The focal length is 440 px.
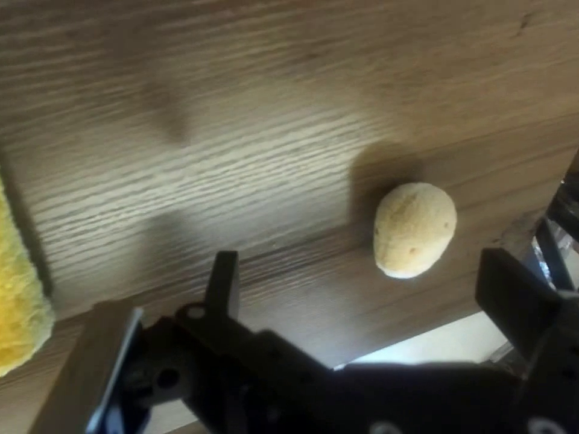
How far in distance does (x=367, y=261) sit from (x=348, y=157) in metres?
0.084

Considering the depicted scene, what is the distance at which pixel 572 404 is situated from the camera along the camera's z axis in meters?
0.076

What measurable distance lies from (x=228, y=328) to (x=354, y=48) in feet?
0.362

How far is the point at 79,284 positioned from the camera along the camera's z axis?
0.197 meters

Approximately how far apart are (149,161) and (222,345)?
9.0 centimetres

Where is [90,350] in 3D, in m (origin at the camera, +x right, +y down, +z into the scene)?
(-0.044, 0.030, 0.098)

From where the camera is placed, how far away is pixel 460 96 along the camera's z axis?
194 millimetres

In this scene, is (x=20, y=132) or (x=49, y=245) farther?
(x=49, y=245)

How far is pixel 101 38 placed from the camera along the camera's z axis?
13.0 centimetres

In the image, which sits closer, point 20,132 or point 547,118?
point 20,132

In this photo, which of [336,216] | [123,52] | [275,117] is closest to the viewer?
[123,52]

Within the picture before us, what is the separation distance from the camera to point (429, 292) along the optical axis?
0.311m

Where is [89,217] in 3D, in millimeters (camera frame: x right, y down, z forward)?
(-78, 0, 173)

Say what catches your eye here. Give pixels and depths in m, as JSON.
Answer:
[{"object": "rounded potato", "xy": [414, 232], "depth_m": 0.207}]

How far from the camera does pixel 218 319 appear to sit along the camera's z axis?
0.359 feet

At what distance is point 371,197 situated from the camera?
22.0cm

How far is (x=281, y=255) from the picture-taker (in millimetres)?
230

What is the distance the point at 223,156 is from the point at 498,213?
181mm
